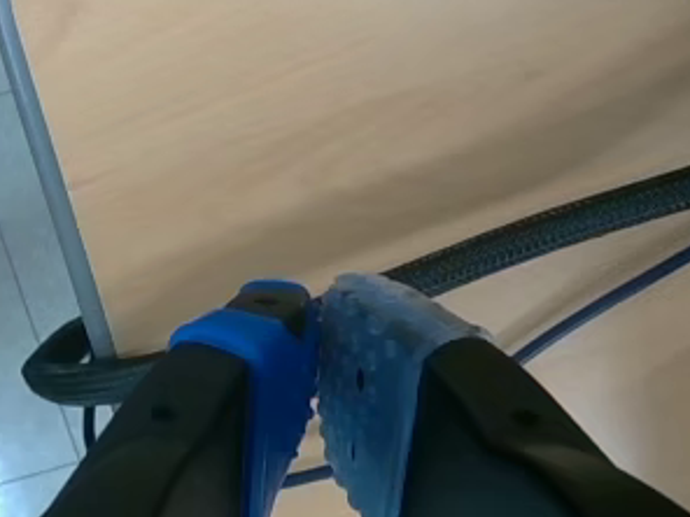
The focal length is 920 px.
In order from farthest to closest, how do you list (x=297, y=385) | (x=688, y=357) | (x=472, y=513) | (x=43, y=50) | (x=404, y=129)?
(x=688, y=357), (x=404, y=129), (x=43, y=50), (x=297, y=385), (x=472, y=513)

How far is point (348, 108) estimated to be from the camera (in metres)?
0.325

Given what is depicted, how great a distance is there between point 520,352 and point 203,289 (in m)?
0.122

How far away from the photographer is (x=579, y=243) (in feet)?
1.157

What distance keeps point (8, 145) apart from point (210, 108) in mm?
805

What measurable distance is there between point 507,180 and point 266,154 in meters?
0.088

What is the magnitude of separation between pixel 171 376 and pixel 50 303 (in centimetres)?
104.6

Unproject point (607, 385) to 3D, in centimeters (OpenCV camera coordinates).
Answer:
(10.1, 5.0, 36.9)

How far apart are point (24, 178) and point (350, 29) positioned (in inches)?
32.41

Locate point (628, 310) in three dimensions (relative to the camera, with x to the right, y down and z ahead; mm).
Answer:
(107, 20, 363)

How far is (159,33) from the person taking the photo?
12.07 inches

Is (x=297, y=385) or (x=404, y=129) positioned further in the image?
(x=404, y=129)

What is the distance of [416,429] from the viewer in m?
0.108

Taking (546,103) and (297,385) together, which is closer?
(297,385)

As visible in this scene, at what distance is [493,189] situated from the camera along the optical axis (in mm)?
342

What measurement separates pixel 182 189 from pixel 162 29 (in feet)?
0.182

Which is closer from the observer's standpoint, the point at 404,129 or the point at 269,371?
the point at 269,371

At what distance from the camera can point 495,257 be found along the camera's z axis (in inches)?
12.34

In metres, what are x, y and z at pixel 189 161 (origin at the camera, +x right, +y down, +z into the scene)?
(-0.055, -0.034, 0.319)

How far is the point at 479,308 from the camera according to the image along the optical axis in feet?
1.153

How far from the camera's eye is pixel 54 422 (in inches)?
44.15

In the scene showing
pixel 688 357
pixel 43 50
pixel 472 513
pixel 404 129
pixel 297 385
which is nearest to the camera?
pixel 472 513

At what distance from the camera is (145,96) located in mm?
311
